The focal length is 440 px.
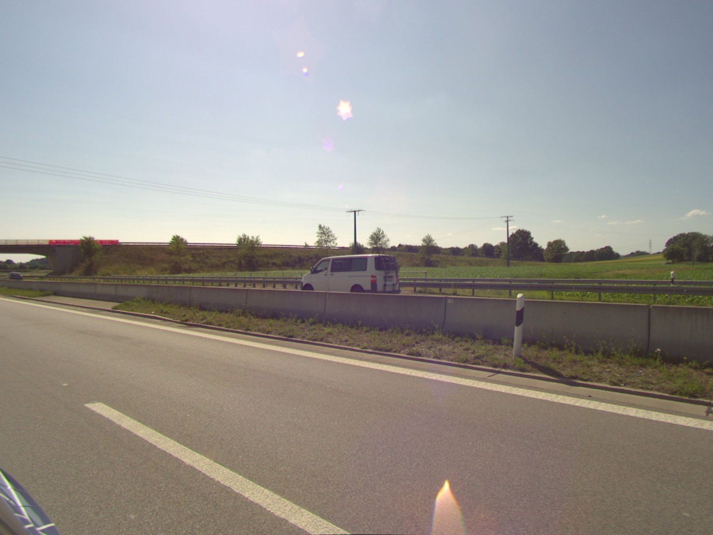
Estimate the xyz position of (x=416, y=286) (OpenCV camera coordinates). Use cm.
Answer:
(221, 65, 1635)

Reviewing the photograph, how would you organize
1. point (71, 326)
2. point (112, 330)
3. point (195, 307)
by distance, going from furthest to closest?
point (195, 307) → point (71, 326) → point (112, 330)

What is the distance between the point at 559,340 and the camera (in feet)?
23.8

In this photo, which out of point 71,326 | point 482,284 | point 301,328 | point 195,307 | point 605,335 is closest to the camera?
point 605,335

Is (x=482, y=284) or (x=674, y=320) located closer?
(x=674, y=320)

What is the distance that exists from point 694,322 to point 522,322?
247cm

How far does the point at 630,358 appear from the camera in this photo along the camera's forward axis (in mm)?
6389

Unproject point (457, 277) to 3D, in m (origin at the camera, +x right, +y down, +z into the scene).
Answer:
(3.73, 0.35, 16.29)

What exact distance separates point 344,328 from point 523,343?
402 cm

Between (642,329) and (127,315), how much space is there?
1537 cm

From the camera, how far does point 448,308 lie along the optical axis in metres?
8.82

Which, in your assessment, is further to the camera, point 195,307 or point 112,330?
point 195,307

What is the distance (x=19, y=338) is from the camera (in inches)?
406

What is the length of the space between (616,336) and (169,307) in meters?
13.8

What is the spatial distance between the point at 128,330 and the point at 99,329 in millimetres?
888

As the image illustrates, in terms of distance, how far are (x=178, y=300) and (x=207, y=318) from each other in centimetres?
394

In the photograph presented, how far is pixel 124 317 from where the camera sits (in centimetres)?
1506

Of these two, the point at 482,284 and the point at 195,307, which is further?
the point at 482,284

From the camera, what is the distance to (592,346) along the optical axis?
6.87 meters

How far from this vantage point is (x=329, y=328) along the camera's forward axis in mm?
10237

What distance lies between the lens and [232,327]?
11.8 m

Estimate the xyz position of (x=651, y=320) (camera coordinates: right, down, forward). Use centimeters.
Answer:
(438, 76, 653)

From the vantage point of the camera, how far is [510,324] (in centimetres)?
794
